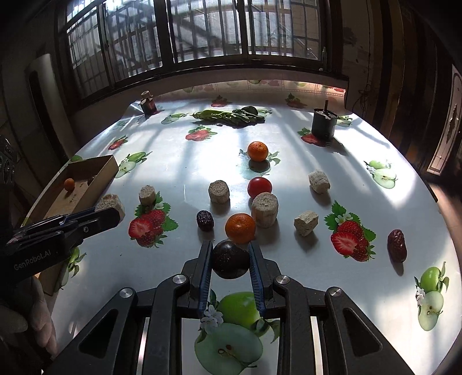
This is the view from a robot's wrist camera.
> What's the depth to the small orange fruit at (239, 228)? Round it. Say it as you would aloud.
Seven inches
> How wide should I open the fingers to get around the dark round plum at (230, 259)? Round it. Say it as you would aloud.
One inch
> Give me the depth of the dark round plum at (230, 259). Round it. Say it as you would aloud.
Four inches
